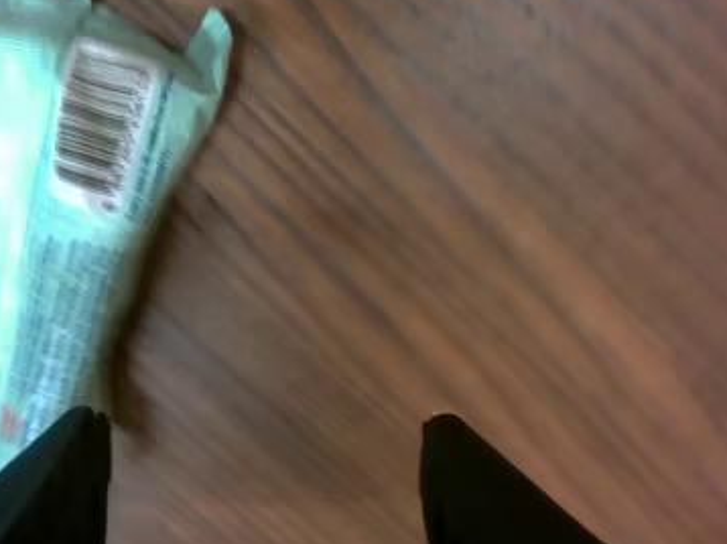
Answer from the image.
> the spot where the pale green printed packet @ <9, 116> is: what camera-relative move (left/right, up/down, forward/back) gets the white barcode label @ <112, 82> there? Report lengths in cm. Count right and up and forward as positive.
-1.8, -0.6, 0.0
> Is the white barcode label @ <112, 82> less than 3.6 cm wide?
Yes
